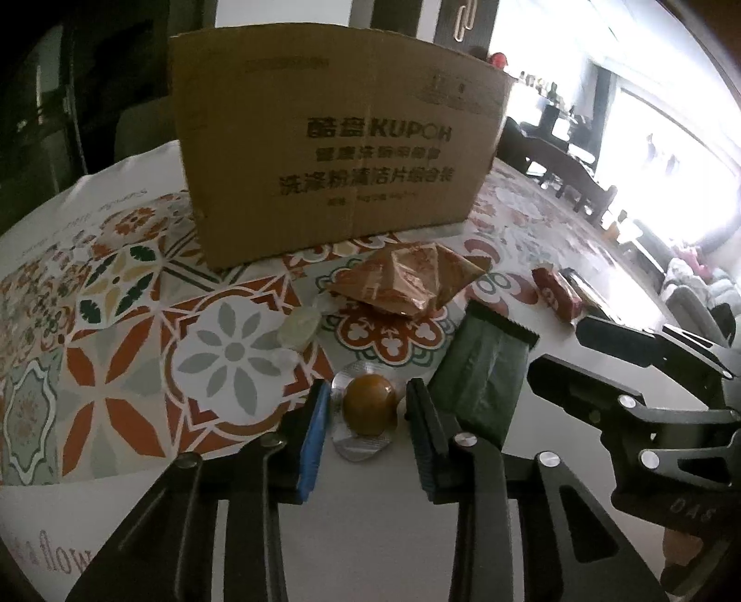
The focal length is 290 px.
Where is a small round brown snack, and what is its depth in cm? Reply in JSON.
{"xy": [369, 404], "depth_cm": 11.5}
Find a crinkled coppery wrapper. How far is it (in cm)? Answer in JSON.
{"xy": [412, 279], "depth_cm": 14.2}
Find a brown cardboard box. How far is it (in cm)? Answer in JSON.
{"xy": [315, 134], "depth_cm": 12.9}
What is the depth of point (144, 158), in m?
0.338
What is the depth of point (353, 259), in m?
0.195
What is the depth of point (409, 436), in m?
0.120
